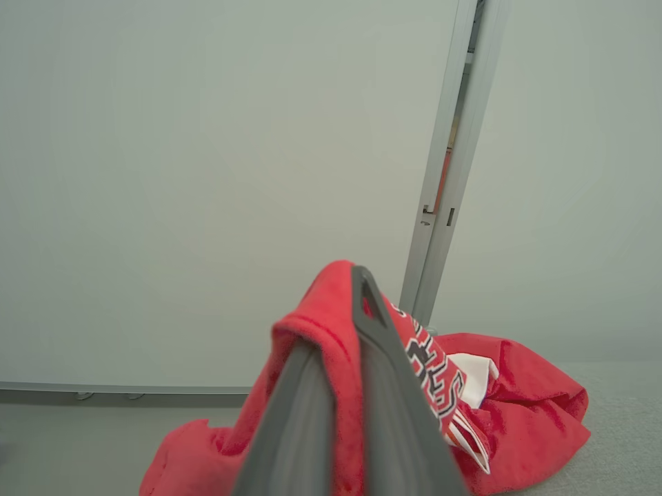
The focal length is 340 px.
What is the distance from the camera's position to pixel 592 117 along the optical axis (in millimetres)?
612

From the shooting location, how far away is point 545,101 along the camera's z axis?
0.598 metres

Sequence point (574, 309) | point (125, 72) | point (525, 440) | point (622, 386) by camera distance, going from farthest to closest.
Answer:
point (574, 309) → point (125, 72) → point (622, 386) → point (525, 440)

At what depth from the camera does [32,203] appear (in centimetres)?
57.8

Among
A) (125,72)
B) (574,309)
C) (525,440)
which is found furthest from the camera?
(574,309)

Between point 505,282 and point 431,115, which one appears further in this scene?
point 505,282

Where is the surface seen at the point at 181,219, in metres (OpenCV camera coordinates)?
(-0.263, -0.050, 0.610)

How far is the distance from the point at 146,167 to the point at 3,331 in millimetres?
452

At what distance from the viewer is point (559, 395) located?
316mm

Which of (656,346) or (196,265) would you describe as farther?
(656,346)

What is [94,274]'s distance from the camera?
626 mm

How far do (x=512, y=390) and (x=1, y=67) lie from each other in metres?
0.795

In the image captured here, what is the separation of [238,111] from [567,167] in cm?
60.4

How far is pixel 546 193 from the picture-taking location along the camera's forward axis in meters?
0.654

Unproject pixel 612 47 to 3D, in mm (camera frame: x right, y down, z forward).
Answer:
(479, -343, 574)

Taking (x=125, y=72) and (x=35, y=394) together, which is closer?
(x=125, y=72)

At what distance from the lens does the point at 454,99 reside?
0.589 meters

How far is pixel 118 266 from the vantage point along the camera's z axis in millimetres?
625

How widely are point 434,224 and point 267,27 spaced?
42.8cm

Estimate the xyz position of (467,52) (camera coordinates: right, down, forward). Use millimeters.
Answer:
(226, -322, 576)

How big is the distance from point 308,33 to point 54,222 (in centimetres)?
52.7

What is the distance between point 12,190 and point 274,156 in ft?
1.451

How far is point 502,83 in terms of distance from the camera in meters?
0.583
